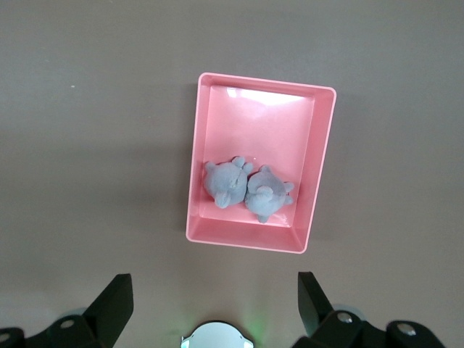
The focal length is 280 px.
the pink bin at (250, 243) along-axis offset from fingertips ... 15.8 in.
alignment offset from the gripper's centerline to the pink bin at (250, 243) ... 1.9 in to the right / 5.1 in down.
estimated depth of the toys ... 23.4 in.
